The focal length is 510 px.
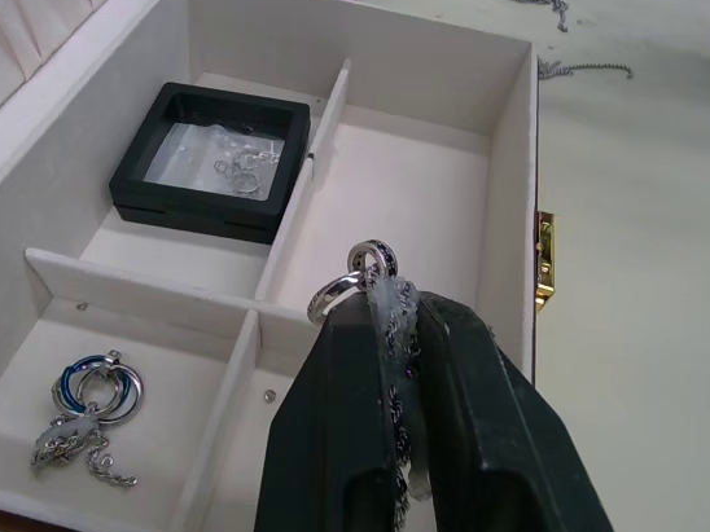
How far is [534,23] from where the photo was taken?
341 mm

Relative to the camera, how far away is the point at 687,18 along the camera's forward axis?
36.5 cm

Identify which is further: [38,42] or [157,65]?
[157,65]

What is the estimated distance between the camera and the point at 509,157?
0.207m

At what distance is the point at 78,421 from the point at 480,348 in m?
0.134

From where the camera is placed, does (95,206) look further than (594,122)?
No

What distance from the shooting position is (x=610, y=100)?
0.978ft

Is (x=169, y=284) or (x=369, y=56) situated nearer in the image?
(x=169, y=284)

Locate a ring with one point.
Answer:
[388,263]

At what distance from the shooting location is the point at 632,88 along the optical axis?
0.308 m

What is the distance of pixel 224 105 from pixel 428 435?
0.629 ft

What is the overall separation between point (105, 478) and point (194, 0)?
0.201 metres

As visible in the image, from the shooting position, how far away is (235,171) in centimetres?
21.8

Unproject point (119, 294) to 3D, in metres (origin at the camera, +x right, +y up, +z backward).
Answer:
(-0.078, -0.009, -0.169)

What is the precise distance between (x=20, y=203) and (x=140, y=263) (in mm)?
49

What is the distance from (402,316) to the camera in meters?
0.089

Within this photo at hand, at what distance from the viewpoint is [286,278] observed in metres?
0.198

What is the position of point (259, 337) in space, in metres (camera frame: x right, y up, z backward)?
(-0.031, -0.023, -0.168)
